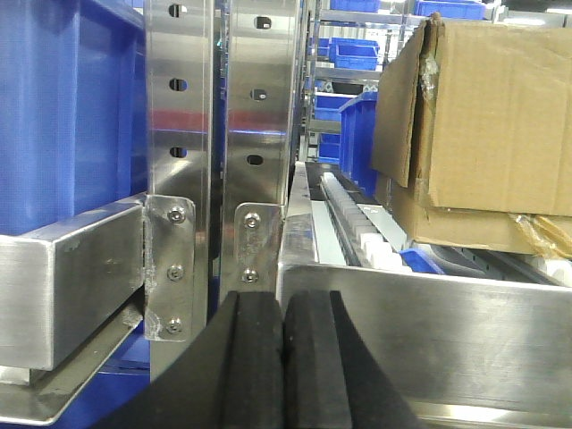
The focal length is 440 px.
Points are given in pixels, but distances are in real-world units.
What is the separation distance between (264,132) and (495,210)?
0.216 metres

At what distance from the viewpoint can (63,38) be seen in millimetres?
282

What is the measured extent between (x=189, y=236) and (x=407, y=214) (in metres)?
0.217

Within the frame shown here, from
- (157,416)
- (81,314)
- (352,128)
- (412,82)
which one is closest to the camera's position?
(157,416)

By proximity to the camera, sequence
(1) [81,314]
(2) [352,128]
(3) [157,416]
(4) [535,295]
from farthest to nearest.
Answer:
(2) [352,128] > (1) [81,314] > (4) [535,295] > (3) [157,416]

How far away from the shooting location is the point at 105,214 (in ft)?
1.008

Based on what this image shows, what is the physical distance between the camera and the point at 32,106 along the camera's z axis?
0.880 ft

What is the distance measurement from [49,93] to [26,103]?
20mm

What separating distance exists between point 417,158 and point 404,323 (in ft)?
0.735

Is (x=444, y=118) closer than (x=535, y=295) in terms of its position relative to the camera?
No

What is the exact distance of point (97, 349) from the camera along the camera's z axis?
0.305 meters

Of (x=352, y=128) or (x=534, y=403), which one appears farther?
(x=352, y=128)

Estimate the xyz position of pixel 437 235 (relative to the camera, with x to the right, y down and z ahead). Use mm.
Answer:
(151, 39, 415)

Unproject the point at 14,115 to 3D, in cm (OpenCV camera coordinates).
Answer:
(-15.5, -4.7, 26.3)

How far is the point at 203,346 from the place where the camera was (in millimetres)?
90

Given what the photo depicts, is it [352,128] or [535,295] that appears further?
[352,128]

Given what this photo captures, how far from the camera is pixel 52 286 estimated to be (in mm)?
235

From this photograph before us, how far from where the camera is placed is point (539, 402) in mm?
231

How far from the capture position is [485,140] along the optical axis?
1.242 feet

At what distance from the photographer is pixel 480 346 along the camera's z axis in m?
0.229

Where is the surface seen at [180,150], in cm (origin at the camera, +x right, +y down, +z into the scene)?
(-7.4, -3.4, 33.8)

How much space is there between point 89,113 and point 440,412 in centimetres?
29.2

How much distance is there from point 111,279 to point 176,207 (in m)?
0.073
